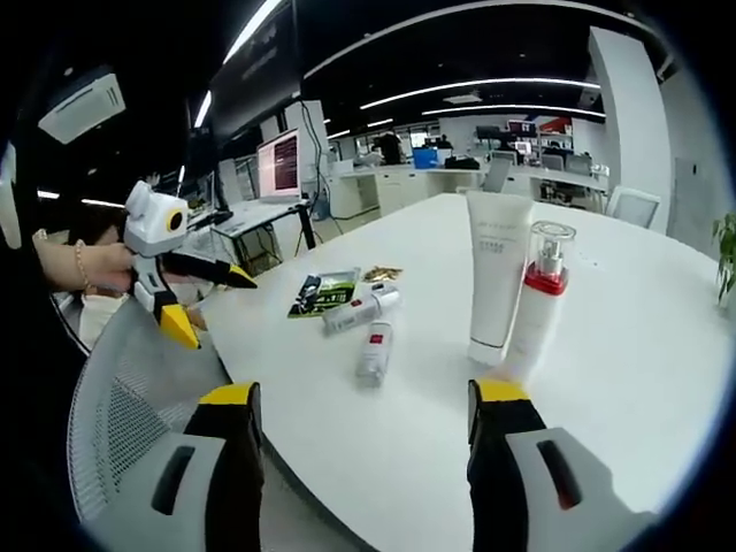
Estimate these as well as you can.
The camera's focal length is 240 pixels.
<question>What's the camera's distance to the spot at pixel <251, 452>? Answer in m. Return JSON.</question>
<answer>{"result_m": 0.07}</answer>
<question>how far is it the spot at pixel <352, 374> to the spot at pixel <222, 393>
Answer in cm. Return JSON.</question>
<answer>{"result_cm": 21}</answer>
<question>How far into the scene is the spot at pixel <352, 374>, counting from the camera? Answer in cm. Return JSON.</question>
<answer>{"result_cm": 28}</answer>
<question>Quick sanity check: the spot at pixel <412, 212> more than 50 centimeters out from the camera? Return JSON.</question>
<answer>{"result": true}</answer>
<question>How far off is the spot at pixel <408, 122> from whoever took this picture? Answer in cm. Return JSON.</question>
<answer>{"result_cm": 506}</answer>
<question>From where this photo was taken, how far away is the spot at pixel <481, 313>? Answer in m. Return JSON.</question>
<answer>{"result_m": 0.22}</answer>
